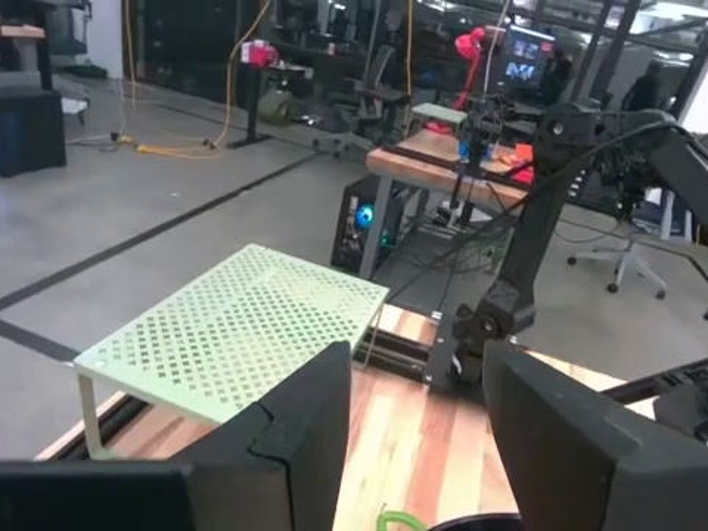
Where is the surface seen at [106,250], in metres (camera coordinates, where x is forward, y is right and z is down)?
(2.489, -1.253, -0.078)

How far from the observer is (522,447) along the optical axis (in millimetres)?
81

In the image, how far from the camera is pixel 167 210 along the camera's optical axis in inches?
119.59

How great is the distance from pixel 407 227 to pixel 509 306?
227.0cm

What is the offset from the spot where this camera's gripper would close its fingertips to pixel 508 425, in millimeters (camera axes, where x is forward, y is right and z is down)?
(-21, 13, 10)

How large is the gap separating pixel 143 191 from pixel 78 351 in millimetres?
1662

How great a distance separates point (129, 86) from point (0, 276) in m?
3.776

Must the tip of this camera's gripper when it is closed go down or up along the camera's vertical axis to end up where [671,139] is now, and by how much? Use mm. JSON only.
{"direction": "up", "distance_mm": 143}

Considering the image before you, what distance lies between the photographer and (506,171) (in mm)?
1922

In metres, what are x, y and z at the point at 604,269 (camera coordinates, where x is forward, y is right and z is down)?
(3.464, 1.868, 0.028)

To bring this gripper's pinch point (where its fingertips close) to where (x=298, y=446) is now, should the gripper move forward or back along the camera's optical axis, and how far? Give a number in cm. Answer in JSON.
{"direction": "back", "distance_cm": 4.9}

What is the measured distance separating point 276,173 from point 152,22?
2.349 m

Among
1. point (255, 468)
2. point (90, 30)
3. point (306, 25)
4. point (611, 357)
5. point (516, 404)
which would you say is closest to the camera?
point (255, 468)

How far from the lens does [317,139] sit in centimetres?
463.1

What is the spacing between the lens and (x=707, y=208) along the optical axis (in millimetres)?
435

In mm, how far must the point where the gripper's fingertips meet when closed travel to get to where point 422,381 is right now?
612

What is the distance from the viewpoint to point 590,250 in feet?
11.392

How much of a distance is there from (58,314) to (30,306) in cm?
12.9

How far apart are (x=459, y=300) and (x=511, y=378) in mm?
2338

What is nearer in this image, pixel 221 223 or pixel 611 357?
pixel 611 357

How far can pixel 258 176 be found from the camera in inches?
151.57

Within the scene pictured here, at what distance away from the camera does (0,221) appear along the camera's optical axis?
8.407ft

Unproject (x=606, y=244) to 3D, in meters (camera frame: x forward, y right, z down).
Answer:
(3.641, 1.987, -0.168)

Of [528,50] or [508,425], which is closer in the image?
[508,425]

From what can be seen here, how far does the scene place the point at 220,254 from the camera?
2649mm

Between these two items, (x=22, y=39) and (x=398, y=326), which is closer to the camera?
(x=398, y=326)

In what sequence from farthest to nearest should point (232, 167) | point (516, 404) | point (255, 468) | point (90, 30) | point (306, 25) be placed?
point (90, 30) > point (306, 25) > point (232, 167) > point (516, 404) > point (255, 468)
